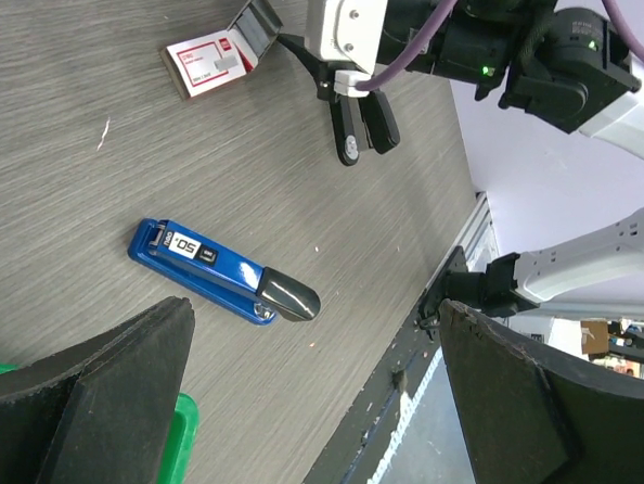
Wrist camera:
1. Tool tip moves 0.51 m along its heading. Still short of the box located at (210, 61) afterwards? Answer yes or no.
no
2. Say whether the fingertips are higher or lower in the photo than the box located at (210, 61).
lower
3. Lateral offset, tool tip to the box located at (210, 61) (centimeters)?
left 8.7
